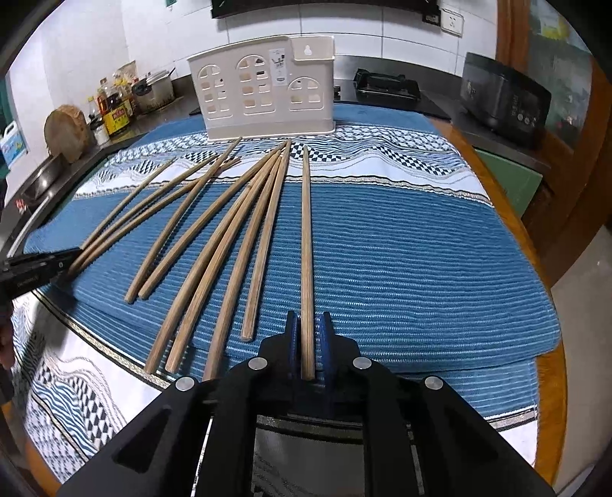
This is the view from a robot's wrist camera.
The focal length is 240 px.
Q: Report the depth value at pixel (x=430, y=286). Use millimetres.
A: ~135 millimetres
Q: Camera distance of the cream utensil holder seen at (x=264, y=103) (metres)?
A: ~0.253 metres
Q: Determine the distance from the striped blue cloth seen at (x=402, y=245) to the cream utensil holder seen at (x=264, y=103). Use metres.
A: ~0.246 metres
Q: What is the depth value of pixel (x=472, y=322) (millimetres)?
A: ~116 millimetres
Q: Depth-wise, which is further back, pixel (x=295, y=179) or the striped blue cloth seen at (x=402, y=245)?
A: Pixel (x=295, y=179)
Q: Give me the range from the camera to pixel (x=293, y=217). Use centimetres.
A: ~18.2 centimetres
